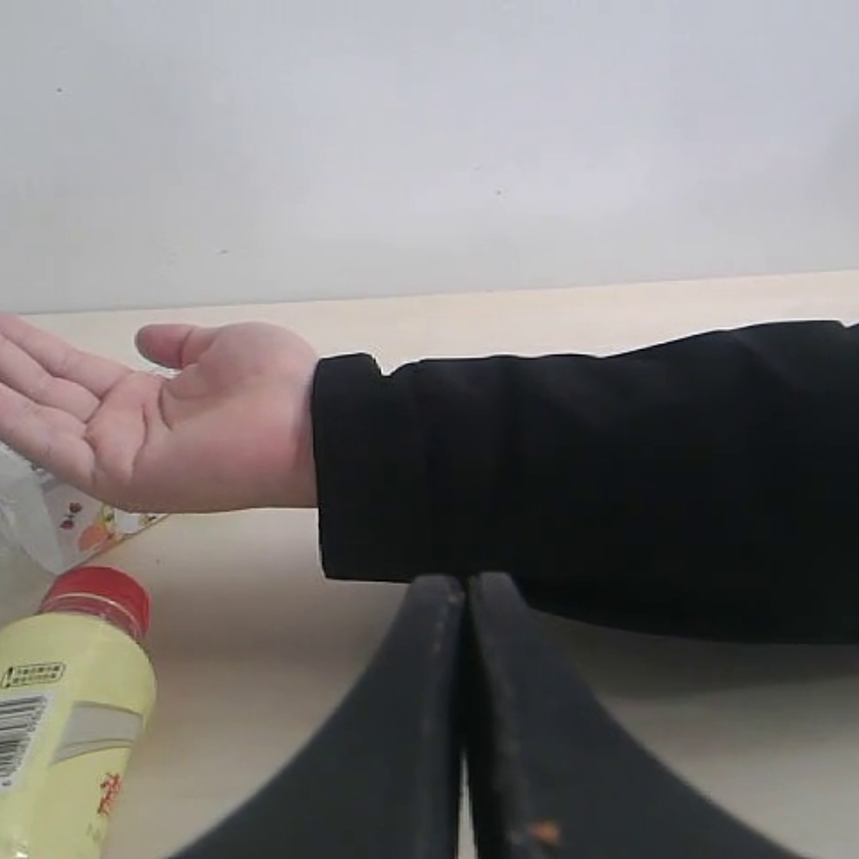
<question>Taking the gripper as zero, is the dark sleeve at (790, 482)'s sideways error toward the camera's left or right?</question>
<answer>Right.</answer>
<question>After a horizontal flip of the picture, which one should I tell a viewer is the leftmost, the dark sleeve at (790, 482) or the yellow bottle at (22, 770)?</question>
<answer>The dark sleeve.</answer>
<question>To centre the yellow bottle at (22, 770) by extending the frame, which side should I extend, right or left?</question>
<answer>Left.</answer>
